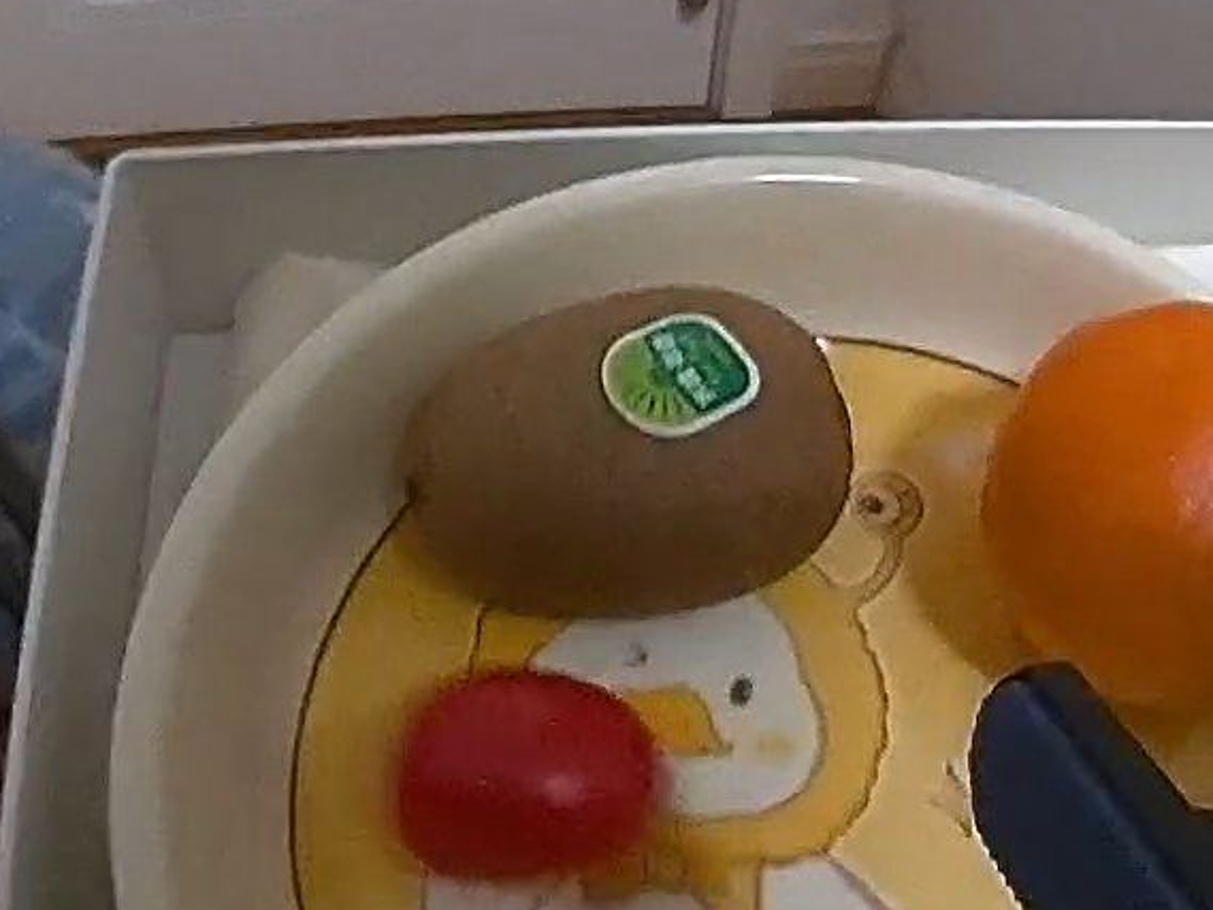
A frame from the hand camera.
Suppose the larger orange near (1175, 491) is centered in the frame; which way should the camera turn to center the kiwi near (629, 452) instead, left or right?
Left

Moving the center of a region of interest from the kiwi over to the larger orange near (1175, 491), is the horizontal move to the left or right?
Right

